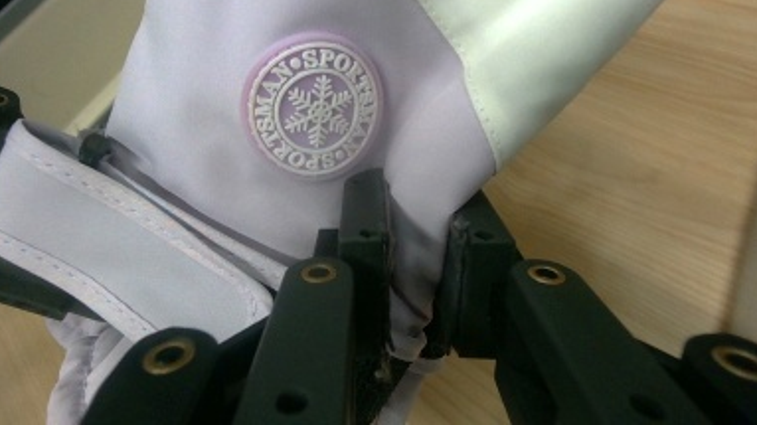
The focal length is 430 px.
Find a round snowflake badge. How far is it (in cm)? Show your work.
Location: (315, 105)
Endpoints: (248, 108), (380, 108)
Span in the image = 380 - 248 = 132 px
True span ~ 2.6 cm
Depth = focal length * true span / span in the image = 430 * 2.6 / 132 = 8.5 cm
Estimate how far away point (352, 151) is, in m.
0.091
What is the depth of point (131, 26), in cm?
37.4
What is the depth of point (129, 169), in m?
0.095
